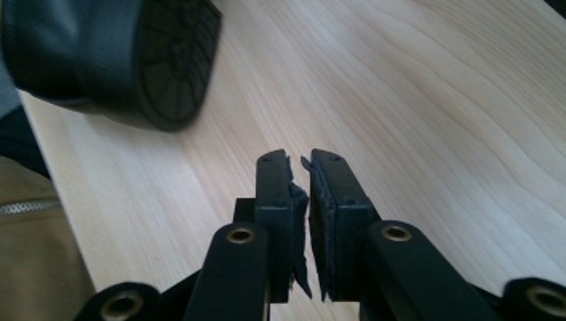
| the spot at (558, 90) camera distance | 7.6 inches |
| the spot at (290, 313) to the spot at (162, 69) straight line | 5.6 inches |
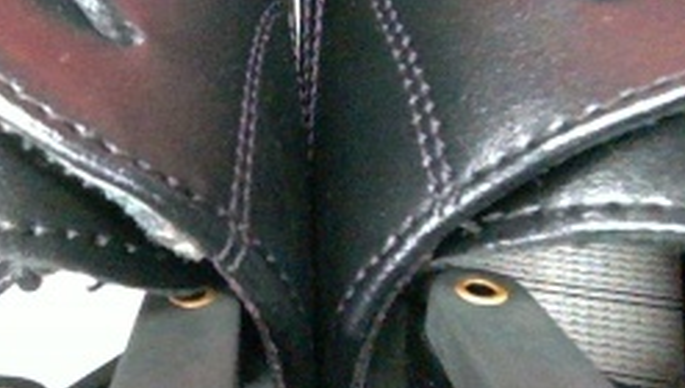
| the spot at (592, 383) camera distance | 2.4 inches |
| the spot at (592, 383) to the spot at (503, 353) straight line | 0.3 inches |
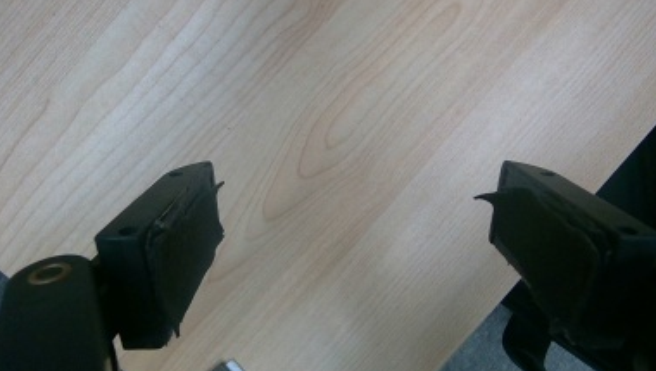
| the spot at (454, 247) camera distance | 8.2 inches |
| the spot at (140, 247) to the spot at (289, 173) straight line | 5.5 inches |
